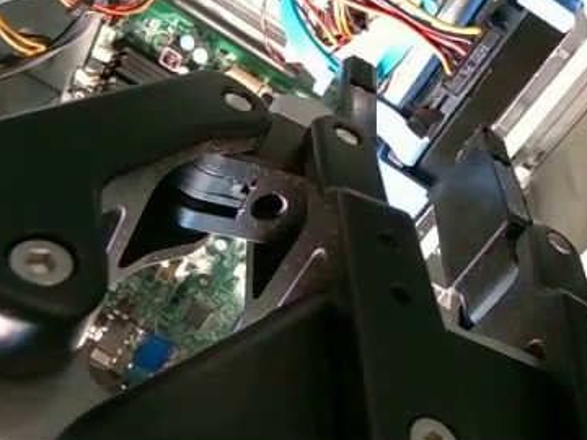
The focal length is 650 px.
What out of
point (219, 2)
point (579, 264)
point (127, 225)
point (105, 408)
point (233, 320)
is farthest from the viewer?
point (233, 320)

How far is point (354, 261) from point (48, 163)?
40 millimetres

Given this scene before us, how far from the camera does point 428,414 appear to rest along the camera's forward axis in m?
0.07

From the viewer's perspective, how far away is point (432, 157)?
0.685 feet

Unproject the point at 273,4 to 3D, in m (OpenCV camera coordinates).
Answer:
(-0.011, -0.118, 0.349)

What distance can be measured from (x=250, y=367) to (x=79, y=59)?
363mm

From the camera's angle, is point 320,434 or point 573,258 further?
point 573,258

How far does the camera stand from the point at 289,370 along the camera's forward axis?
0.245 ft

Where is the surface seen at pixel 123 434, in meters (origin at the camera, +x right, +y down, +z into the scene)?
(-0.015, 0.019, 0.062)

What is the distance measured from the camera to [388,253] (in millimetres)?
88

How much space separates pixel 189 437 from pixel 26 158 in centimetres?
4.0

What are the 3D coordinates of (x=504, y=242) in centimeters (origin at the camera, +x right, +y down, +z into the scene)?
(4.1, 0.4, 12.2)

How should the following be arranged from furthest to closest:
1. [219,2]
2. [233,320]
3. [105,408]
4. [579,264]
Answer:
[233,320] → [219,2] → [579,264] → [105,408]

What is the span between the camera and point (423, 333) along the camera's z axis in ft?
0.25

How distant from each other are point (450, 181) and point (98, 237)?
0.323 ft

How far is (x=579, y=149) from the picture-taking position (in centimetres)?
31.5

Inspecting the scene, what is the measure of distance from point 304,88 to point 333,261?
0.29 meters

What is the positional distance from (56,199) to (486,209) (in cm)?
8.7

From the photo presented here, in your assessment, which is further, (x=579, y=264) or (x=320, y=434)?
(x=579, y=264)

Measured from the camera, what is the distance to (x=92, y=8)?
0.33 meters

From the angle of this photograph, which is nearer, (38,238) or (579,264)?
(38,238)

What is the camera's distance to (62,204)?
78 millimetres

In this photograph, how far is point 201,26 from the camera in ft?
1.18
